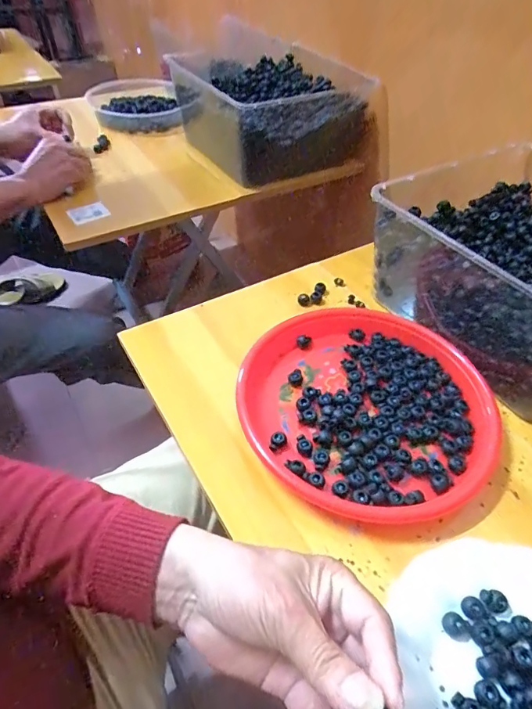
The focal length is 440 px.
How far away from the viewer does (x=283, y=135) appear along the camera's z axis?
2.601 feet

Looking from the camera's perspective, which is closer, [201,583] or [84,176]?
[201,583]

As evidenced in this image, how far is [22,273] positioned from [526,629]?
139.3 centimetres

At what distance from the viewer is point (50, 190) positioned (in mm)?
737

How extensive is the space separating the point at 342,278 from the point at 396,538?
353 millimetres

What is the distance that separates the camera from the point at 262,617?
232 millimetres

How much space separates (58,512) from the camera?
299 millimetres

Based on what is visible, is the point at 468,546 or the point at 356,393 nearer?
the point at 468,546

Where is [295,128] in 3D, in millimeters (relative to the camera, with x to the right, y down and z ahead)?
(53, -411, 795)

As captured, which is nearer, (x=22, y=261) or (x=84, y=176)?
(x=84, y=176)

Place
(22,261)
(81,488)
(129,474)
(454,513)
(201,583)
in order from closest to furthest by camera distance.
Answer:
(201,583) → (81,488) → (454,513) → (129,474) → (22,261)

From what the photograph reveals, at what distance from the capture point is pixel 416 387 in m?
0.467

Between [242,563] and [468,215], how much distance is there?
21.49 inches

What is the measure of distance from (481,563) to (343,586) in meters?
0.157

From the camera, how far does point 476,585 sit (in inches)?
13.20

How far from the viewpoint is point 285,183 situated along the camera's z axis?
2.809 feet

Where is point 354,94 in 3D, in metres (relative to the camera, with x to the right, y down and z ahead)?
(0.160, -0.468, 0.785)

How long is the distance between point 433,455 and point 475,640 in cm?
14.9

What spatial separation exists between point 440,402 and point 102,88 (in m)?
1.091

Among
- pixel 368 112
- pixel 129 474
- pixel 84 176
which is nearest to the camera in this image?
pixel 129 474

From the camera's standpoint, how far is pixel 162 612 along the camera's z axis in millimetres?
271

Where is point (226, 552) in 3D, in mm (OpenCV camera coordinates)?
(-24, 121, 267)

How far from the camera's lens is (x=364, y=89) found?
2.559 feet
